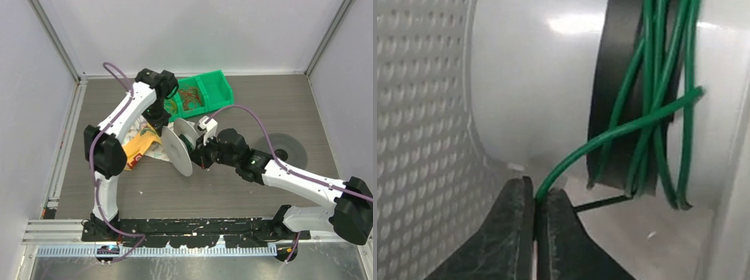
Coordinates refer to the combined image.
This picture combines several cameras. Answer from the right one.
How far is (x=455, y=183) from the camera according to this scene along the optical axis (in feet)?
0.524

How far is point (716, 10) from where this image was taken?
130 millimetres

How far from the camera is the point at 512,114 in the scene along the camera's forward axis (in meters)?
0.158

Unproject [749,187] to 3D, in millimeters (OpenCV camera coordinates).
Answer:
(30, 8, 98)

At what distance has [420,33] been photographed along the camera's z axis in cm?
13.9

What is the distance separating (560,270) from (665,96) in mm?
61

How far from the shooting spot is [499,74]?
155 millimetres

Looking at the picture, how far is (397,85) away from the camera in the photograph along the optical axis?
135 millimetres

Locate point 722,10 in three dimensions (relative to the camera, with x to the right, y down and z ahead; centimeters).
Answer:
(3.4, -2.8, 12.9)

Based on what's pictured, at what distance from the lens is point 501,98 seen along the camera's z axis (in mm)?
157

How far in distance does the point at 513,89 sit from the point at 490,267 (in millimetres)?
70

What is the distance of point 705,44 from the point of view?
0.431ft

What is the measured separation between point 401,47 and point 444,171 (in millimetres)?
36

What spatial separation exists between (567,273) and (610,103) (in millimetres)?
63

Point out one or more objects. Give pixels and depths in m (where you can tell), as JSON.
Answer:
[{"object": "hub", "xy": [565, 24], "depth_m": 0.146}, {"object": "dark green cable", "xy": [668, 52]}]
